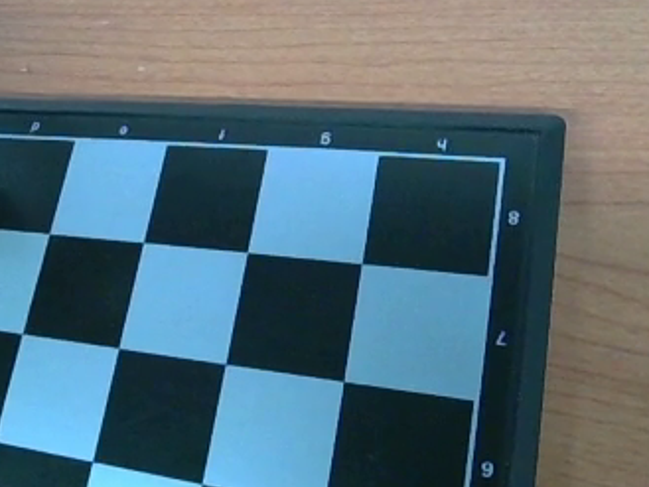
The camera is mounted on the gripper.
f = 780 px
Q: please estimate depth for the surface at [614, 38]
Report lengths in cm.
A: 23.7
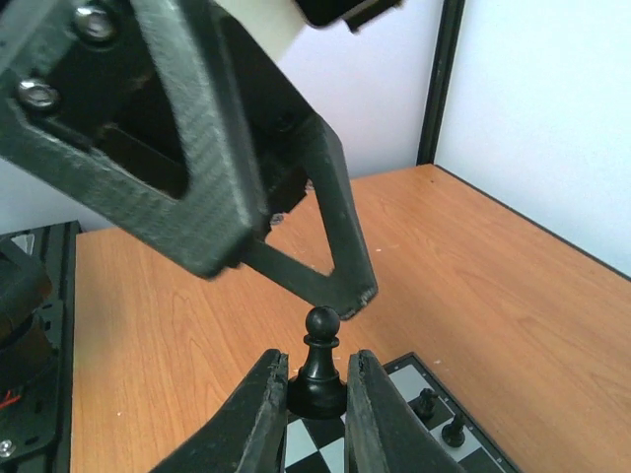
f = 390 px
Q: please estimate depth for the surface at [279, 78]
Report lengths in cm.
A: 13.3
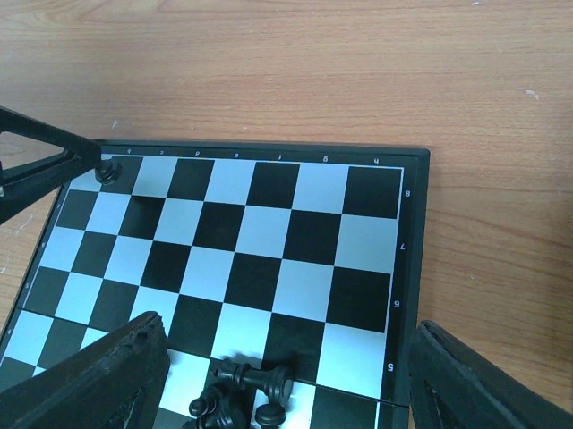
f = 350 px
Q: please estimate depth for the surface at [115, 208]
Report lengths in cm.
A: 26.1
